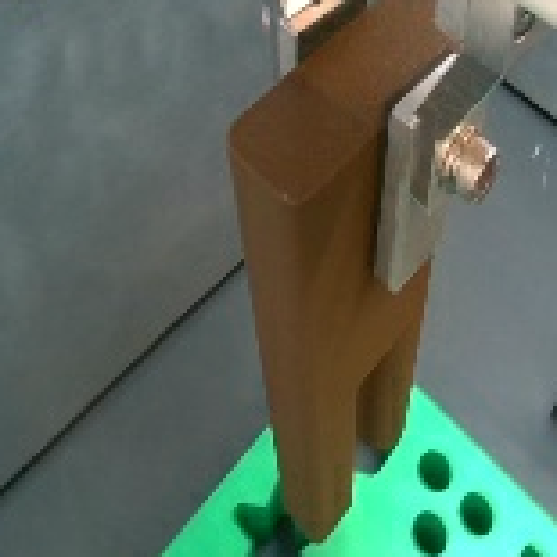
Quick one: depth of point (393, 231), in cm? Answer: 13.0 cm
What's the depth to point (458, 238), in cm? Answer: 50.3 cm
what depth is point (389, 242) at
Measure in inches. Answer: 5.2 in
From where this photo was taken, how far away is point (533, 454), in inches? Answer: 15.7 in
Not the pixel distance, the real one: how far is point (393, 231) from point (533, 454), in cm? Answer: 33.2 cm
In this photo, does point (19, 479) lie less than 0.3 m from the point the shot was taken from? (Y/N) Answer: N
